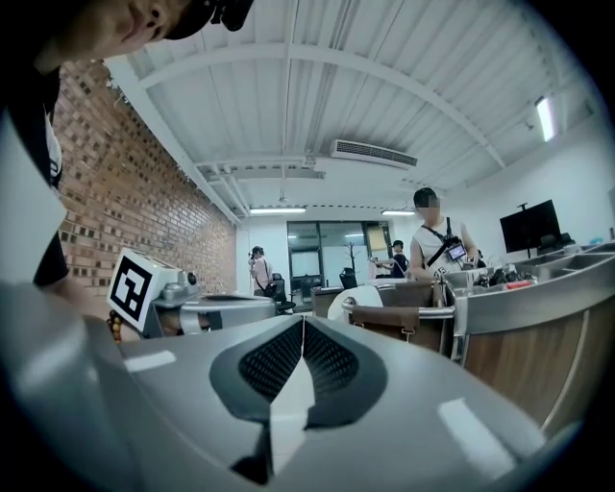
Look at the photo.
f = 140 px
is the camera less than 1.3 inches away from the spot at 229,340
nope

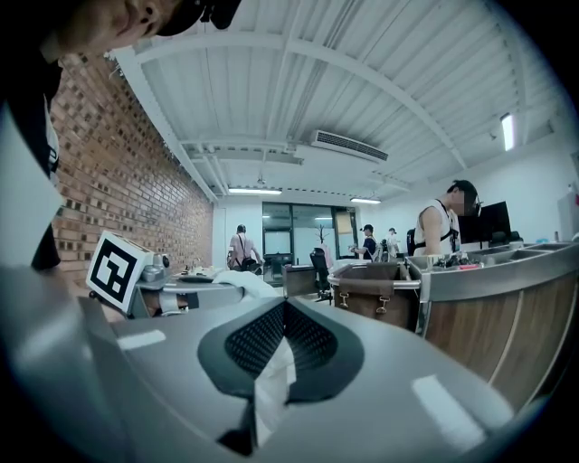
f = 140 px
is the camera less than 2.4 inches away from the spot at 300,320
nope

